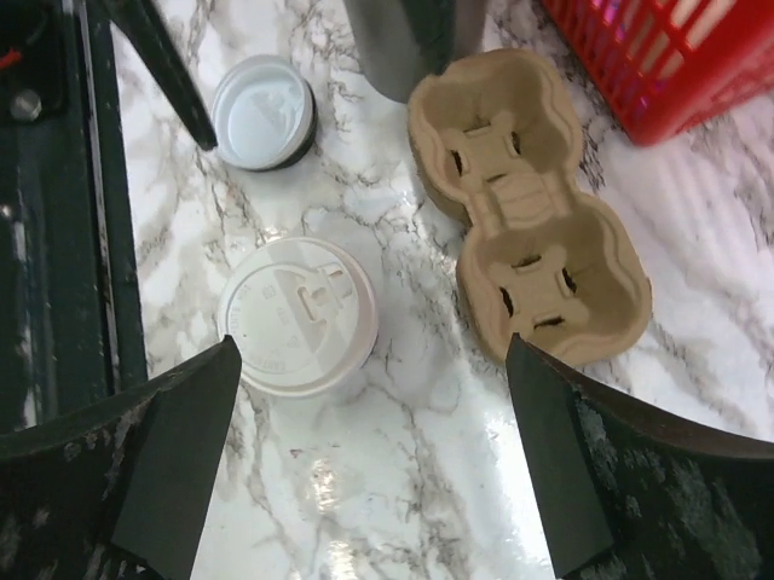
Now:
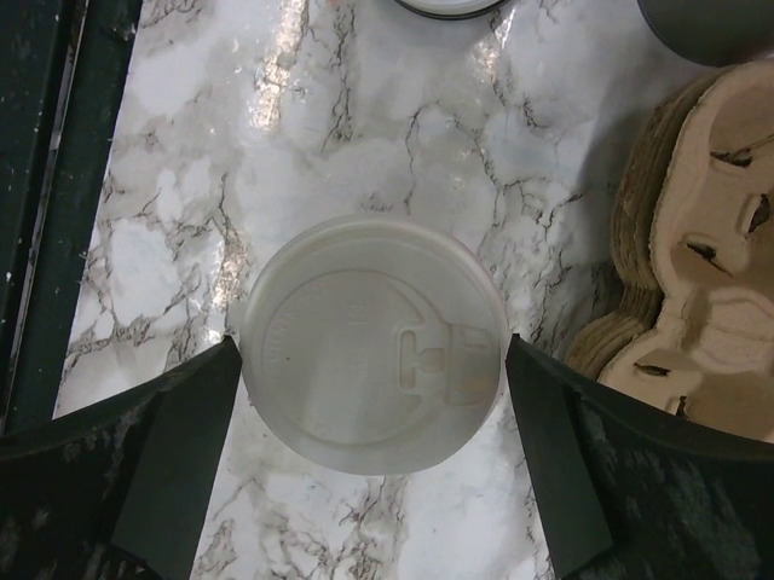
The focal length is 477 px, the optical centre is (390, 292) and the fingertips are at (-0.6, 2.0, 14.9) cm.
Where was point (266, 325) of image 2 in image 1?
[227, 322]
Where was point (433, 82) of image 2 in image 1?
[302, 198]
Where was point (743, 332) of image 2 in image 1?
[525, 195]
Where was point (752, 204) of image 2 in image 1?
[507, 140]
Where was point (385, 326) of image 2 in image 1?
[287, 292]
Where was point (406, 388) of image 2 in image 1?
[316, 319]
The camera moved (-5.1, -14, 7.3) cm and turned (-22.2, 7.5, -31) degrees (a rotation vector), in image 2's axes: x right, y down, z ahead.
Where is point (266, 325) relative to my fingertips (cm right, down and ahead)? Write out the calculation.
Same point in image 1: (227, 322)
Lens distortion: small
Without the rotation = (227, 322) rotated by (22.2, -7.5, 31) degrees = (200, 13)
Parallax in y = 13 - 325 = -312 px
Pixels from centre = 13 - 292 = -279 px
Depth = (focal length * move down - pixels from centre * move ahead) / parallax = (477 * (-14) - (-279) * 7.3) / (-312) = (-6678 - (-2036.7)) / (-312) = -4641.3 / (-312) = 14.9 cm
Right of the camera = (x - centre x) * depth / focal length = (266 - 390) * 14.9 / 477 = -3.9 cm
Down from the camera = (y - centre y) * depth / focal length = (325 - 292) * 14.9 / 477 = 1.0 cm
From the fingertips = (right, down, depth) - fingertips = (-3.9, 1.0, 14.9) - (-0.6, 2.0, 14.9) = (-3.3, -1.0, 0.0) cm
Would closing now pinch that exact spot? maybe
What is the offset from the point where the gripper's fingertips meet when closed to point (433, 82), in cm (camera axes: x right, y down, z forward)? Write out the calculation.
Same point in image 1: (302, 198)
Lens distortion: small
Without the rotation = (302, 198) rotated by (22.2, -7.5, 31) degrees = (347, -80)
Parallax in y = -80 - 82 = -162 px
Pixels from centre = -80 - 292 = -372 px
Depth = (focal length * move down - pixels from centre * move ahead) / parallax = (477 * (-14) - (-372) * 7.3) / (-162) = (-6678 - (-2715.6)) / (-162) = -3962.4 / (-162) = 24.5 cm
Right of the camera = (x - centre x) * depth / focal length = (433 - 390) * 24.5 / 477 = 2.2 cm
Down from the camera = (y - centre y) * depth / focal length = (82 - 292) * 24.5 / 477 = -10.8 cm
From the fingertips = (right, down, depth) - fingertips = (2.2, -10.8, 24.5) - (-0.6, 2.0, 14.9) = (2.8, -12.8, 9.6) cm
Would closing now pinch that exact spot? no
